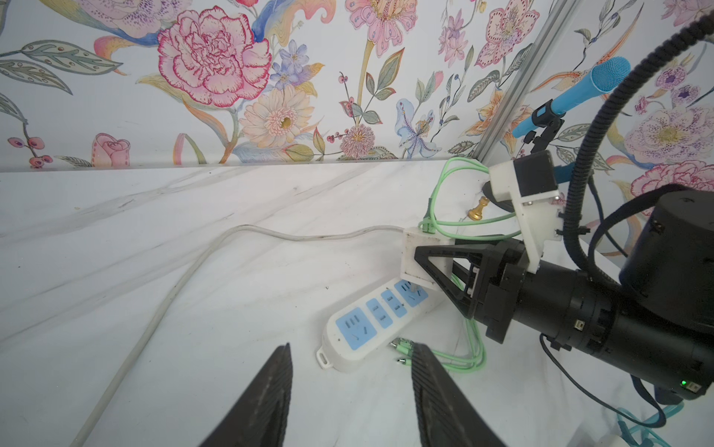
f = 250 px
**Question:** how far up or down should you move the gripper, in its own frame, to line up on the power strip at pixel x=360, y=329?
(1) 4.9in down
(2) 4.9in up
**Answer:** (1) 4.9in down

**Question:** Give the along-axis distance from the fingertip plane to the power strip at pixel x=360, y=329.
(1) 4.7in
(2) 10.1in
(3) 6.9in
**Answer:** (1) 4.7in

